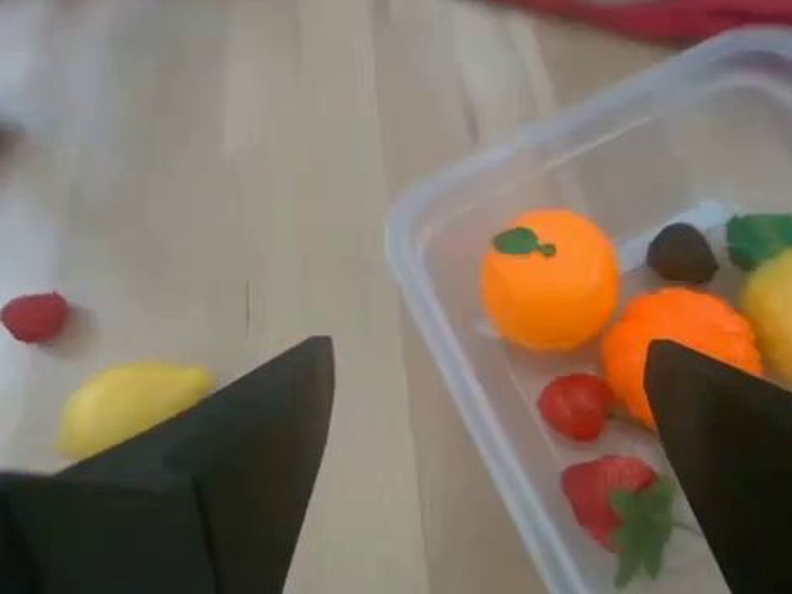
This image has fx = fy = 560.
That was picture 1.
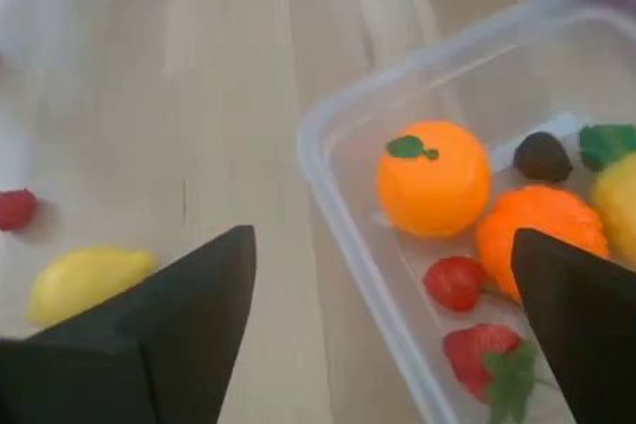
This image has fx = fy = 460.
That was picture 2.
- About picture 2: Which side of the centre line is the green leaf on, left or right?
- Right.
